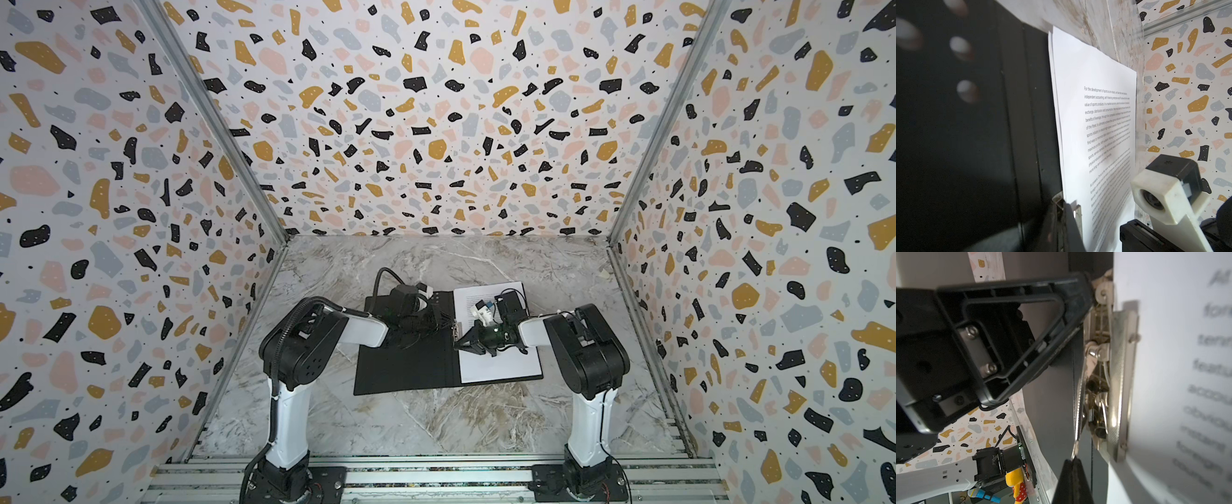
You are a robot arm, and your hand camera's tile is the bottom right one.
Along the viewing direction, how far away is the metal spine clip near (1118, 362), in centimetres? It's about 6.3 centimetres away.
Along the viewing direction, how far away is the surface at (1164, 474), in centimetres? It's about 6.1 centimetres away.
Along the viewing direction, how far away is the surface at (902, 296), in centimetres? It's about 7.2 centimetres away.
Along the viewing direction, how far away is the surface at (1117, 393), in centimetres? It's about 6.8 centimetres away.
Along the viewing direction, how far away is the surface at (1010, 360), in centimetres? It's about 9.8 centimetres away.
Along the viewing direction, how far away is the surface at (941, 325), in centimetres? It's about 8.3 centimetres away.
